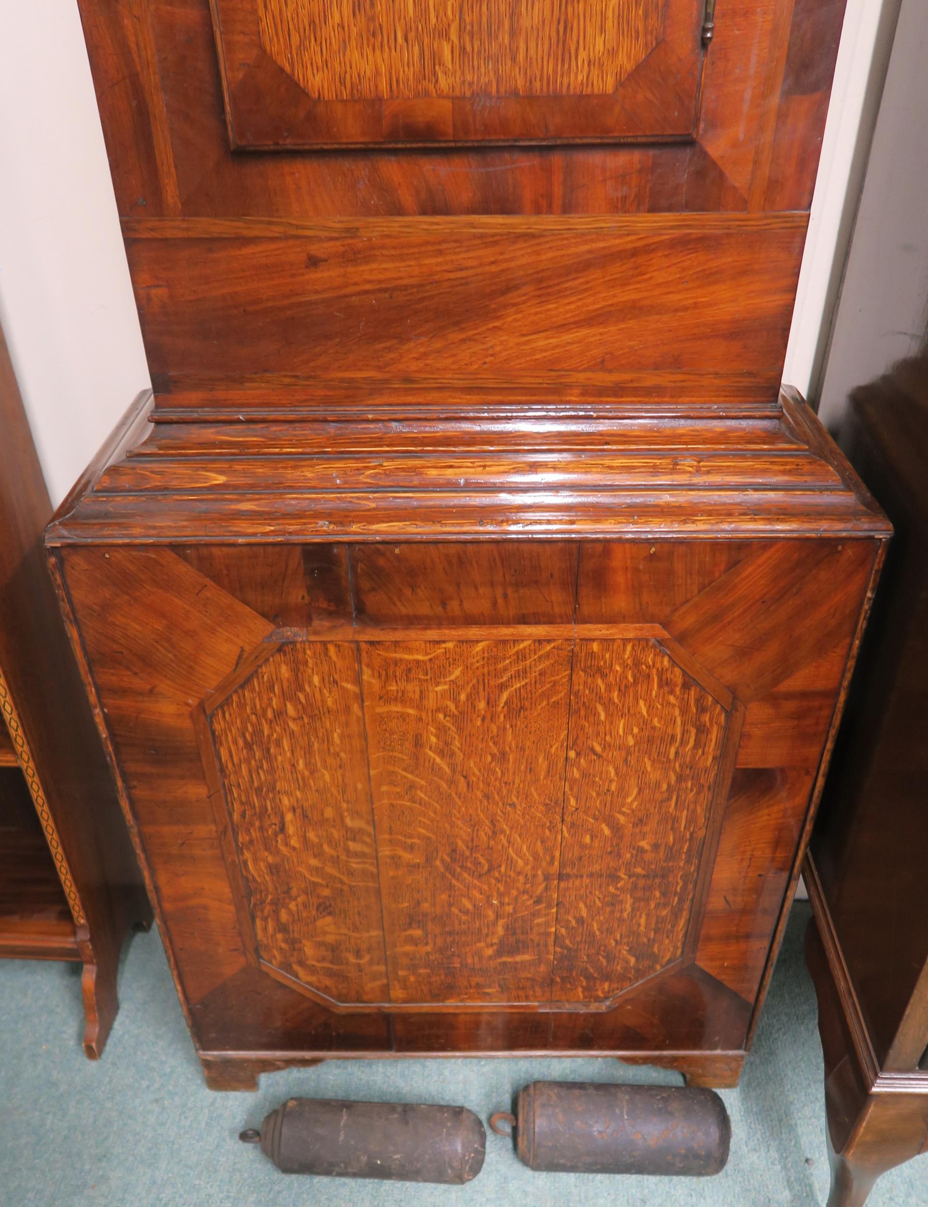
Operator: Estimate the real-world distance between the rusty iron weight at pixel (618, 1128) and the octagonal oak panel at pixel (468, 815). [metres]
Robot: 0.314 m
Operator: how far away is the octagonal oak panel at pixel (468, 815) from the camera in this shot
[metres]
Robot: 0.958 m
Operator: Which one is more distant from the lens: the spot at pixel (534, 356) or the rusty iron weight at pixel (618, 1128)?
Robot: the rusty iron weight at pixel (618, 1128)
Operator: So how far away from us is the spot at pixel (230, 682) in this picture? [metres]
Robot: 0.894 m
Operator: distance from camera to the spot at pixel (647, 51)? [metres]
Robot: 0.790 m
